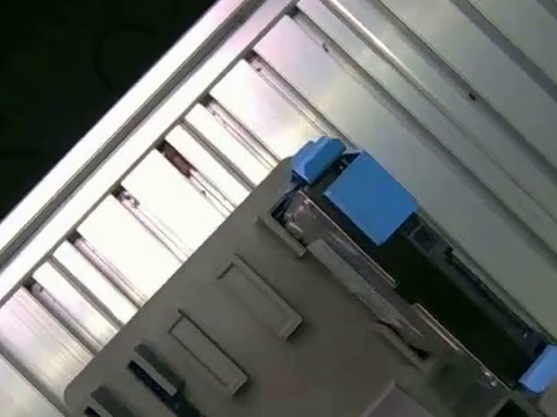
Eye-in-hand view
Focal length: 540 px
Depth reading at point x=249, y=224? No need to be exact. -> 329mm
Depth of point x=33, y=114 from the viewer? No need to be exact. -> 1169mm
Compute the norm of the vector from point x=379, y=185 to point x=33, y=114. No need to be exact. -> 1154mm
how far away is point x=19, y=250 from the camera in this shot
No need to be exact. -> 332mm
